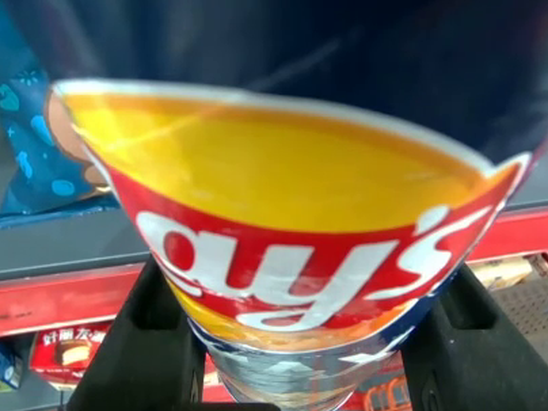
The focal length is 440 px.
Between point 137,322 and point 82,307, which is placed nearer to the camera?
point 137,322

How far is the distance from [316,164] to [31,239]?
0.31 metres

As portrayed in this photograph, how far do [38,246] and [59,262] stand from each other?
20mm

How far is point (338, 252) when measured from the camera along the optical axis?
53 millimetres

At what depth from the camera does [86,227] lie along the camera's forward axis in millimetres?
311

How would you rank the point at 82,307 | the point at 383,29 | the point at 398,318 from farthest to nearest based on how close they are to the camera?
the point at 82,307
the point at 398,318
the point at 383,29

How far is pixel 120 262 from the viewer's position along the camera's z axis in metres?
0.30

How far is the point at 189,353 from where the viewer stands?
80 millimetres

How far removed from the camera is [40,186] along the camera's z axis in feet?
0.93

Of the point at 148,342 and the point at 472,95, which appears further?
the point at 148,342

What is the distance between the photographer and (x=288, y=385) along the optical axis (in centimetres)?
9.2

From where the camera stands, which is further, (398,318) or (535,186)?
(535,186)

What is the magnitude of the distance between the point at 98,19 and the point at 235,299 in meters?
0.04

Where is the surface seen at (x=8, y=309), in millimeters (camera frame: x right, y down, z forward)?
(-179, 70, 293)

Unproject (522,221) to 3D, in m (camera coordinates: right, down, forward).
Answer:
(0.205, 0.014, 0.370)

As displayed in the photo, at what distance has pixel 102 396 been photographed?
0.233 feet

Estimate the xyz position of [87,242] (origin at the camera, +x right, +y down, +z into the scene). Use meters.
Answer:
(-0.130, 0.026, 0.305)

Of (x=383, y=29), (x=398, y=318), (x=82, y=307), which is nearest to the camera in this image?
(x=383, y=29)

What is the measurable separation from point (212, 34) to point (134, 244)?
290 mm

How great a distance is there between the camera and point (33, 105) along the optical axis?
0.26 meters

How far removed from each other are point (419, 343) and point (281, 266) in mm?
48

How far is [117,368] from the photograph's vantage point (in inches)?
2.97

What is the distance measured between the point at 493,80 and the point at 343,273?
2.9cm
